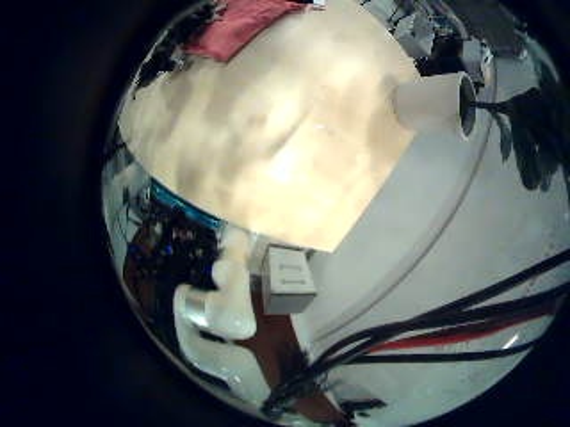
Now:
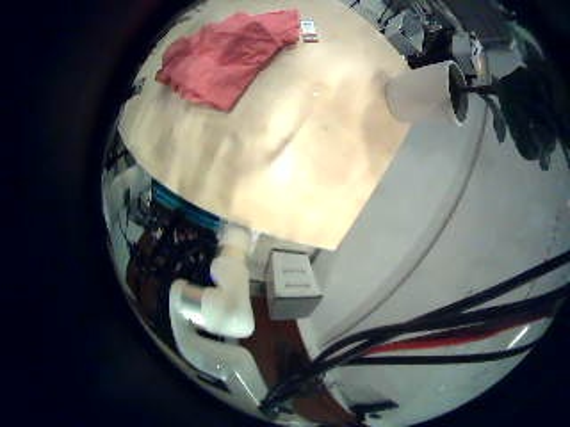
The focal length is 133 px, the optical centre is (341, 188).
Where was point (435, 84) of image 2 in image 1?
[446, 98]
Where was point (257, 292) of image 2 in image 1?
[253, 286]
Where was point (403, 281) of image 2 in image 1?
[397, 284]
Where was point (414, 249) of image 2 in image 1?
[410, 253]
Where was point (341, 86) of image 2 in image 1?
[348, 89]
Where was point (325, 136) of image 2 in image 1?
[328, 140]
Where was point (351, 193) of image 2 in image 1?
[352, 197]
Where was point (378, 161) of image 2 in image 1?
[381, 166]
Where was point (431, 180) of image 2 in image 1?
[431, 185]
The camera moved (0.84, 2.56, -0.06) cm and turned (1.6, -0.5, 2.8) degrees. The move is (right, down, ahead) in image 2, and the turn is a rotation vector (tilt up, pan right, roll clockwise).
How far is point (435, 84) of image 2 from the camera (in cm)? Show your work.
Match in image 1: (446, 98)
Lens distortion: too large to triangulate
Depth by eye ≈ 21.7 cm
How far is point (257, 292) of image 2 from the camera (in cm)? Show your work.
Match in image 1: (253, 286)
Lens distortion: too large to triangulate
Depth by eye ≈ 111.2 cm
